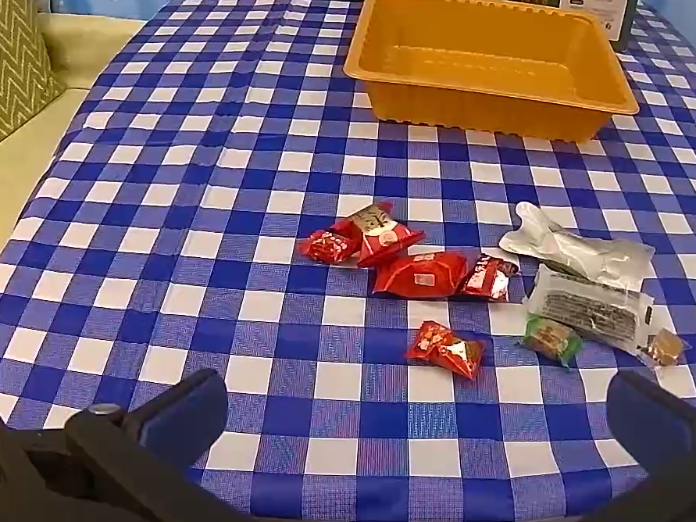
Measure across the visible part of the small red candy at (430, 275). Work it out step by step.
Real span ≈ 5.9 cm
Edges: (376, 275), (463, 275)
Span in pixels = 463 − 376 = 87 px
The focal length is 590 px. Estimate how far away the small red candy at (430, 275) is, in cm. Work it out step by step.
Distance from the camera = focal length × real span / span in pixels = 590 × 5.9 / 87 = 40.0 cm
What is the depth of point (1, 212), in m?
0.886
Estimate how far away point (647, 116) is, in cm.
62.0
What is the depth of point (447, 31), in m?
0.660
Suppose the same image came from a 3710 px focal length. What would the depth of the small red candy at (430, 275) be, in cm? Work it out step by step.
Distance from the camera = focal length × real span / span in pixels = 3710 × 5.9 / 87 = 251.6 cm
